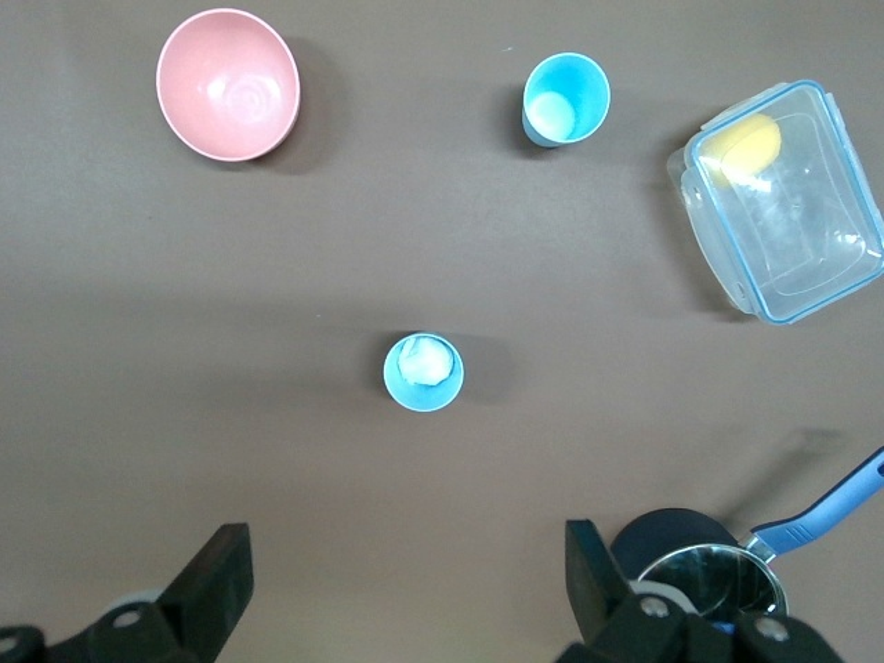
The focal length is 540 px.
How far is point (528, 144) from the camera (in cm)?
54.6
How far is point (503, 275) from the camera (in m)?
0.571
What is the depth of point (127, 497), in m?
0.624
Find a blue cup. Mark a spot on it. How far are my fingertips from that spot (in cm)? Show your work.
Where the fingertips would meet: at (410, 528), depth ≈ 16.4 cm
Blue cup: at (567, 102), depth ≈ 53.4 cm
Forward = object depth - fingertip depth = 53.4 - 16.4 = 37.0 cm
Right of the fingertips ≈ 13.3 cm
Down from the fingertips ≈ -29.2 cm
Distance = sqrt(forward^2 + right^2 + down^2) = sqrt(37.0^2 + 13.3^2 + (-29.2)^2) = 49.0 cm
